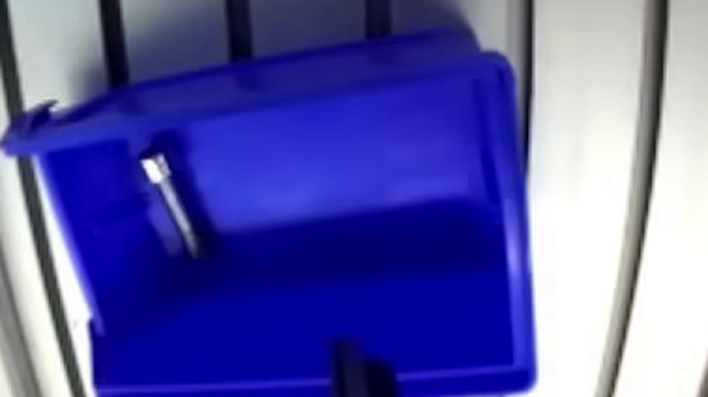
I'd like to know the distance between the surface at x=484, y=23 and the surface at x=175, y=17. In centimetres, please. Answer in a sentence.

distance from the surface at x=484, y=23 to the surface at x=175, y=17 is roughly 11.1 centimetres

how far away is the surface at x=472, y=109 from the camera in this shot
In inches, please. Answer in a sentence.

The distance between the lens and the surface at x=472, y=109 is 10.0 inches.

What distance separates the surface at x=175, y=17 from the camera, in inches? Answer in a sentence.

The surface at x=175, y=17 is at a depth of 10.0 inches.

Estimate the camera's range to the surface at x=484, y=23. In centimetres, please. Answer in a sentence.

In this image, the depth of the surface at x=484, y=23 is roughly 24.5 centimetres.

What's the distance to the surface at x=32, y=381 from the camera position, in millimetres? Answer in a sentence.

Seen from the camera, the surface at x=32, y=381 lies at a depth of 328 millimetres.

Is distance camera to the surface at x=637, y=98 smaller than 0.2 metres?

no

